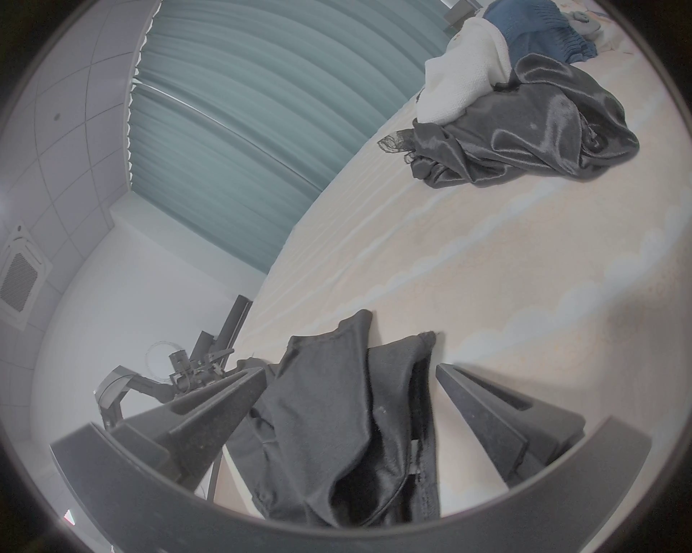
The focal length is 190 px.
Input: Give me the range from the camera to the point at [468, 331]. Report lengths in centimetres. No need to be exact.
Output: The point at [468, 331] sits about 9 cm away.
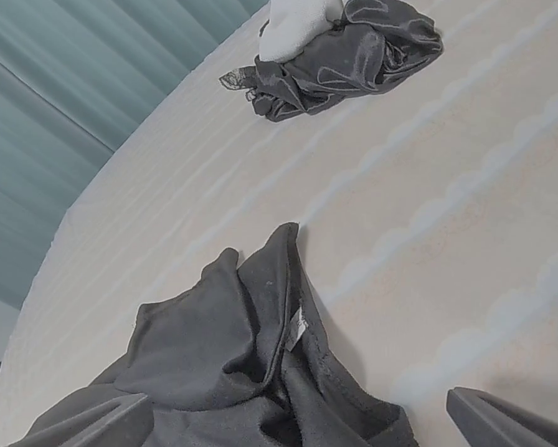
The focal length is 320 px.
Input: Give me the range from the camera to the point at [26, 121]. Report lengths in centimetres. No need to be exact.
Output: The point at [26, 121] sits about 139 cm away.
